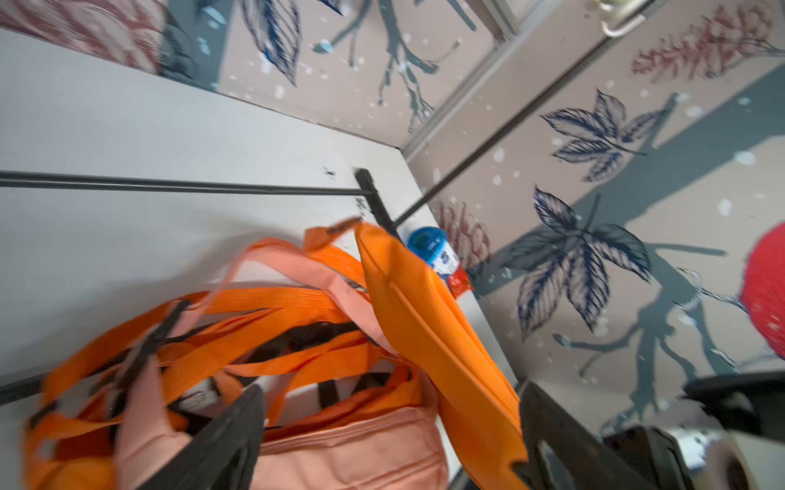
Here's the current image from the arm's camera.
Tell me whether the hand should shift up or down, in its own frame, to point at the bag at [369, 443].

down

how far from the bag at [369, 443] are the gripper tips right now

24.8 cm

